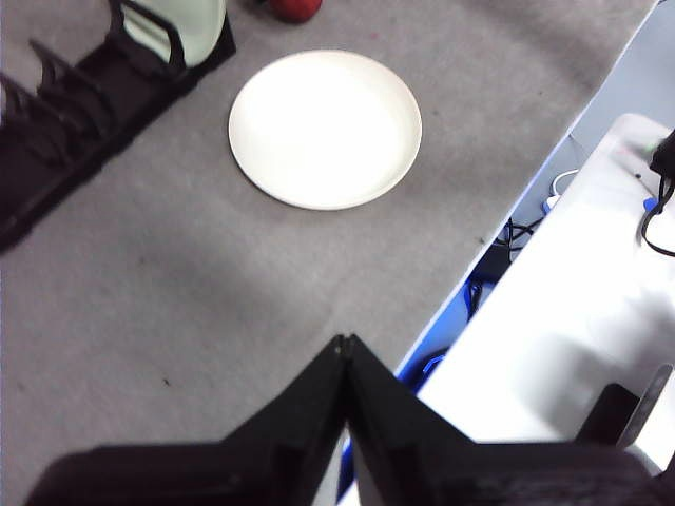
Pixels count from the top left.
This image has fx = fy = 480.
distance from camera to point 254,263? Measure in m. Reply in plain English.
Approximately 0.462 metres.

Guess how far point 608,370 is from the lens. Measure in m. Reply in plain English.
Roughly 0.424 metres from the viewpoint.

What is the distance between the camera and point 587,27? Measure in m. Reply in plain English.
It's 0.586 metres away.

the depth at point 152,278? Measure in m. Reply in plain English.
Around 0.455 metres.

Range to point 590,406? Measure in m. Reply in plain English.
0.411 metres from the camera.

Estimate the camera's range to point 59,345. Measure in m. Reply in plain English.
Depth: 0.430 metres.

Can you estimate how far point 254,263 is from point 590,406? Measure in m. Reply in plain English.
I'd say 0.324 metres.

